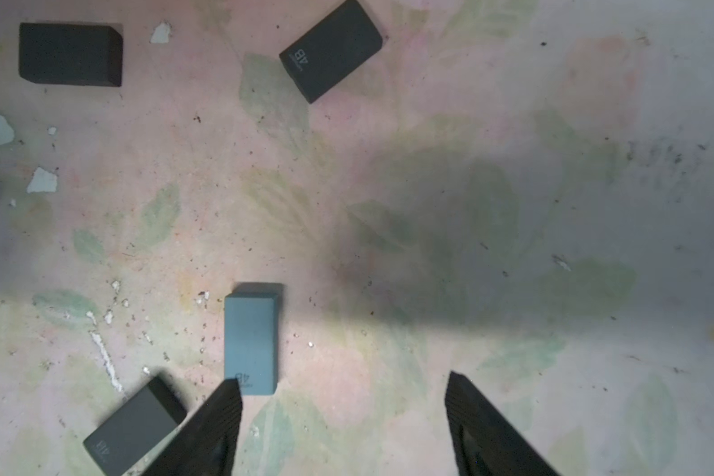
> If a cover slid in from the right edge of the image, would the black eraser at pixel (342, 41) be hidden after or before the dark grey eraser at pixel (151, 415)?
Before
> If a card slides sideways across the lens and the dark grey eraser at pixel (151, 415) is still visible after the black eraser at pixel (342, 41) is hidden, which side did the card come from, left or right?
Right
